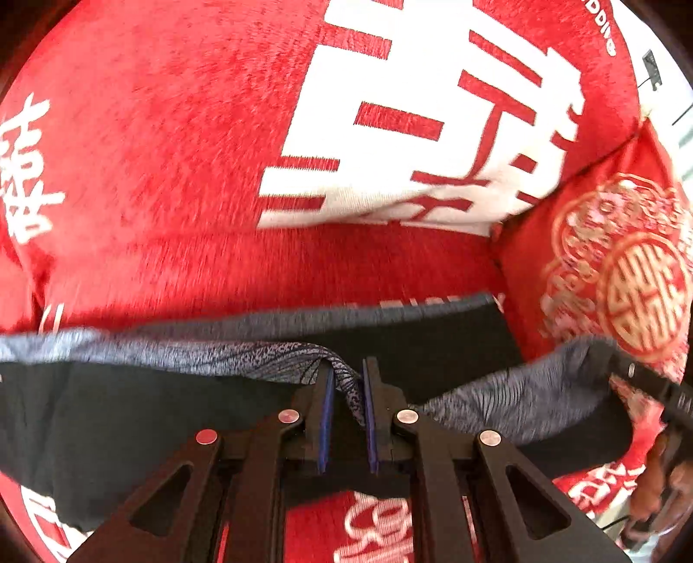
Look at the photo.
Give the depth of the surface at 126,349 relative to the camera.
About 16.0 centimeters
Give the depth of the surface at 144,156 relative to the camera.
About 12.3 centimeters
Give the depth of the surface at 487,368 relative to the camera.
About 24.5 centimeters
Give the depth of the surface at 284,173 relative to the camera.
About 17.9 centimeters
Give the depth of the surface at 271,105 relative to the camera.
About 13.8 centimeters
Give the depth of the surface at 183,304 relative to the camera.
About 20.6 centimeters
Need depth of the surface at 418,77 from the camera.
About 15.0 centimeters
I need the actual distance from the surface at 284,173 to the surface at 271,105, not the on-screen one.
About 5.4 centimeters
